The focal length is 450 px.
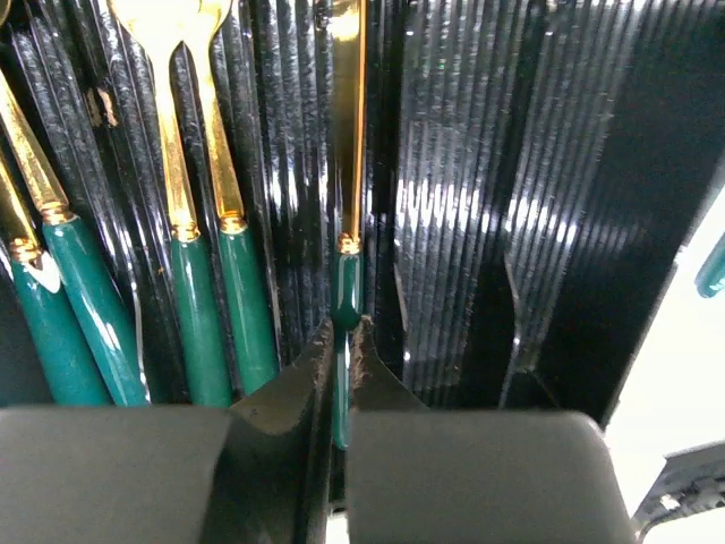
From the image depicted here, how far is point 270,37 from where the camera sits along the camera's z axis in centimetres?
12.2

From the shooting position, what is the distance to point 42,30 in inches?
4.24

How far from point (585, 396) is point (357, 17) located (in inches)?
6.84

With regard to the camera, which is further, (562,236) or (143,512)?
(562,236)

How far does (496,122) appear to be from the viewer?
5.91 inches

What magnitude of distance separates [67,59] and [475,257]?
145 mm

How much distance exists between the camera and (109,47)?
0.114 meters

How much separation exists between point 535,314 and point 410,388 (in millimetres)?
67

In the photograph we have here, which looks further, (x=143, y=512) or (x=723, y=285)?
(x=723, y=285)

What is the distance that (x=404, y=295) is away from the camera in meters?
0.179

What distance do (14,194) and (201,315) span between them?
63mm

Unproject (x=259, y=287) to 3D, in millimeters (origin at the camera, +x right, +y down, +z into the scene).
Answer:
(-35, 4, 154)

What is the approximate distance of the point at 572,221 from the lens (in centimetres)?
18.1

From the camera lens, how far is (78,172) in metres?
0.125

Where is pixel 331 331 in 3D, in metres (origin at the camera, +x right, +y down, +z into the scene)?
(-0.009, 0.016, 0.131)

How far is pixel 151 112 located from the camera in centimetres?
12.3

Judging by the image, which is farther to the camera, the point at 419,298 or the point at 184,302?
the point at 419,298

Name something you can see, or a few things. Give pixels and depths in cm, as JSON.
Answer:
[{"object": "slim gold-headed utensil", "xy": [348, 113], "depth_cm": 13.6}, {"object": "sorted utensils", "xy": [244, 307], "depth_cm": 15.4}, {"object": "black tray", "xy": [487, 183], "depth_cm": 16.2}]
